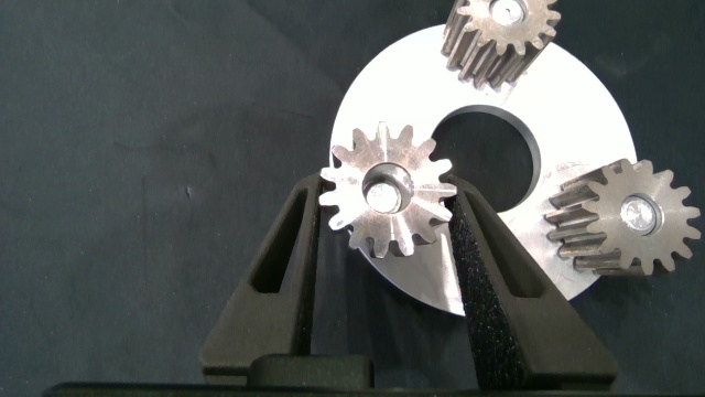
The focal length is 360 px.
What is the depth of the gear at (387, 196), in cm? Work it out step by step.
Actual size ≈ 3.6 cm
Edge pixels: (385, 255), (390, 136)
Apparent size = √((390 − 385)² + (255 − 136)²) = 119 px
Distance = focal length × actual size / apparent size = 360 × 3.6 / 119 = 10.9 cm
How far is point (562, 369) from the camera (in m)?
0.06
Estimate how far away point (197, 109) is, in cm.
17.3
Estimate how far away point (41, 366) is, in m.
0.15
